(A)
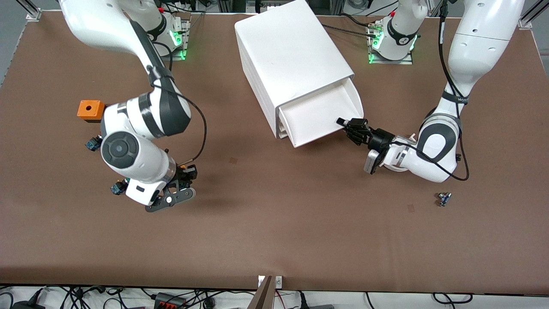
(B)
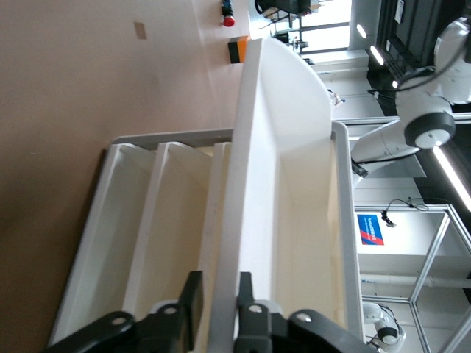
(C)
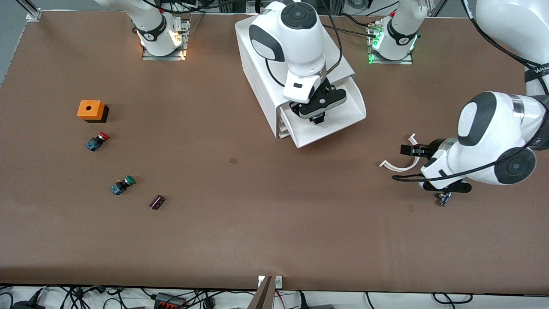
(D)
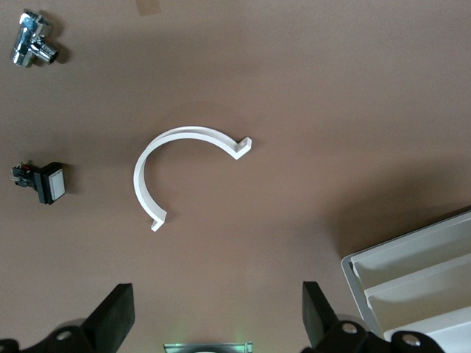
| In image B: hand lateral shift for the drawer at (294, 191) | 8.2 centimeters to the right |
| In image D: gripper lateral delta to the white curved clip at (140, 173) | 12.1 centimeters to the left |
